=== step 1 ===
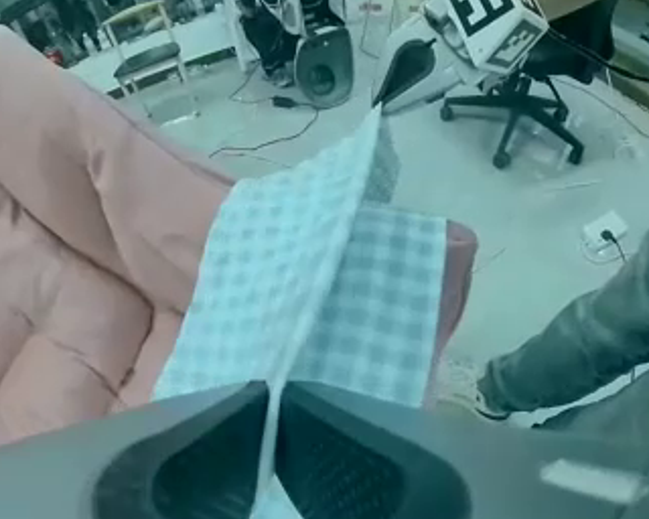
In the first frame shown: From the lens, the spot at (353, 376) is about 20.1 cm away.
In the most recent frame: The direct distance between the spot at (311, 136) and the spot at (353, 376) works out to 141.6 cm.
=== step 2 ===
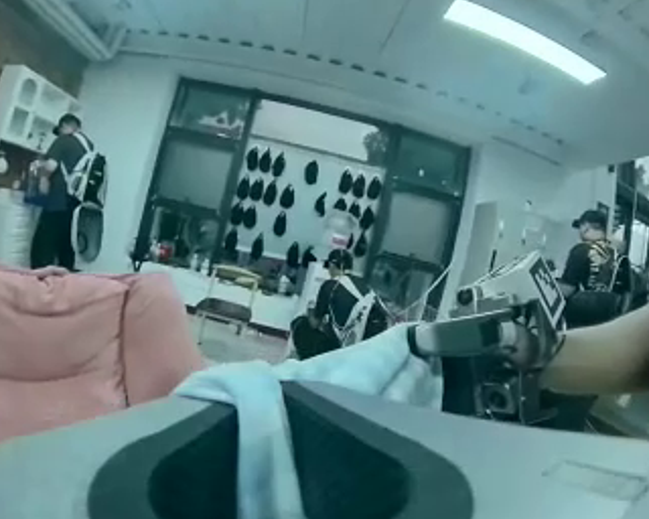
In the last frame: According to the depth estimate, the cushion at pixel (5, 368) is 36.8 cm from the camera.
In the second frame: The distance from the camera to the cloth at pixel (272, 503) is 9.0 cm.
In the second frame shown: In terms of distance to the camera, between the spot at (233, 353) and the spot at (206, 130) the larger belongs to the spot at (206, 130).
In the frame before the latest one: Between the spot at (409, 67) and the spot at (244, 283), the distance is 30.0 cm.
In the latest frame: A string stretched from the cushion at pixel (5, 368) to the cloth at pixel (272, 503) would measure 63.6 cm.
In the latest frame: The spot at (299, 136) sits 340.2 cm from the camera.
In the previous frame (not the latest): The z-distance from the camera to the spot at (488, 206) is 106.5 cm.
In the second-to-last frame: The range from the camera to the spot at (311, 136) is 144.0 cm.
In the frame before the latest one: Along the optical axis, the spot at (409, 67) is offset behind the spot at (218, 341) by 9.1 cm.
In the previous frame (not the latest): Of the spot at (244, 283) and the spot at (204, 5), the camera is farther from the spot at (204, 5).
